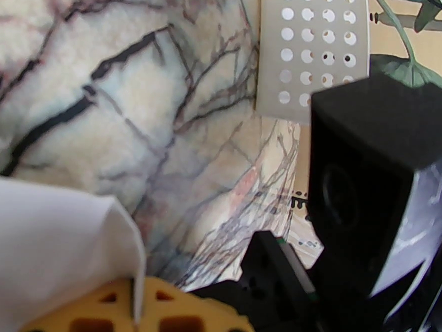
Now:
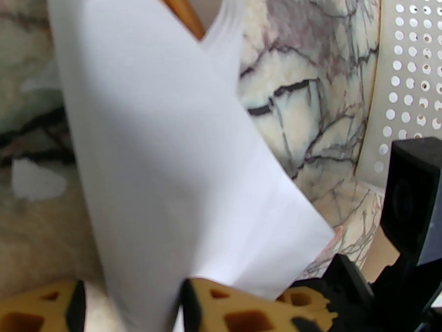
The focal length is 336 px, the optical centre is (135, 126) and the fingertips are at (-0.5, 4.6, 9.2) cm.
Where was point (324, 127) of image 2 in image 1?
[195, 80]
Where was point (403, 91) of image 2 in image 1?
[300, 5]
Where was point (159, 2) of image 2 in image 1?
out of view
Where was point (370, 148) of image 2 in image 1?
[269, 77]
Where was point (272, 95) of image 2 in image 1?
[88, 81]
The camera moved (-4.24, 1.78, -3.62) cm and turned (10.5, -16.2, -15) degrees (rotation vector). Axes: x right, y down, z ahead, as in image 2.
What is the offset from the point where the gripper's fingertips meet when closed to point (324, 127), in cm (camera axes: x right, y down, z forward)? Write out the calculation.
In image 1: (195, 80)
Lens distortion: small
With the camera's turn undone = (195, 80) rotated by (-10.5, 16.2, 15) degrees = (303, 172)
Disparity in y = 172 − 127 = 45 px
Pixels from centre = 172 − 126 = 46 px
Depth = (focal length × move down − pixels from centre × move ahead) / disparity = (336 × 1.78 − 46 × (-3.62)) / 45 = (598.08 − (-166.52)) / 45 = 764.6 / 45 = 17.0 cm
Right of the camera ≈ 10.9 cm
Down from the camera ≈ 0.1 cm
Offset = (right, down, depth) − fingertips = (10.9, 0.1, 17.0) − (-0.5, 4.6, 9.2) = (11.4, -4.5, 7.8) cm
Would the fingertips close on that exact spot? no
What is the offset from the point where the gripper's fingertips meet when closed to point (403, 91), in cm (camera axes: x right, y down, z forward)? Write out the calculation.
In image 1: (300, 5)
Lens distortion: too large to triangulate
Depth ≈ 20.2 cm
Right of the camera ≈ 22.2 cm
Down from the camera ≈ -2.9 cm
Offset = (right, down, depth) − fingertips = (22.2, -2.9, 20.2) − (-0.5, 4.6, 9.2) = (22.7, -7.5, 11.0) cm
Would the fingertips close on that exact spot? no
